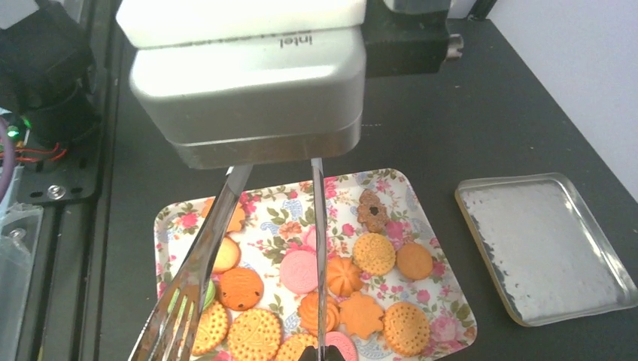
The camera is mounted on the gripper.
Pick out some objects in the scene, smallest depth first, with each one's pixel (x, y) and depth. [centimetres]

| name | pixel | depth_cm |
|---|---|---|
| green cookie | [209, 298] | 29.0 |
| round orange cookie | [213, 327] | 29.0 |
| round orange cookie | [256, 335] | 29.2 |
| round orange cookie | [308, 309] | 31.0 |
| round orange cookie | [361, 316] | 31.3 |
| round orange cookie | [240, 289] | 31.4 |
| round orange cookie | [406, 332] | 31.6 |
| round orange cookie | [229, 254] | 33.0 |
| round orange cookie | [343, 279] | 33.1 |
| pink cookie | [298, 268] | 33.3 |
| round orange cookie | [235, 224] | 34.5 |
| round orange cookie | [374, 253] | 35.6 |
| round orange cookie | [414, 261] | 36.2 |
| floral tray | [279, 222] | 36.5 |
| brown cookie | [371, 212] | 38.3 |
| silver metal tray | [548, 259] | 39.7 |

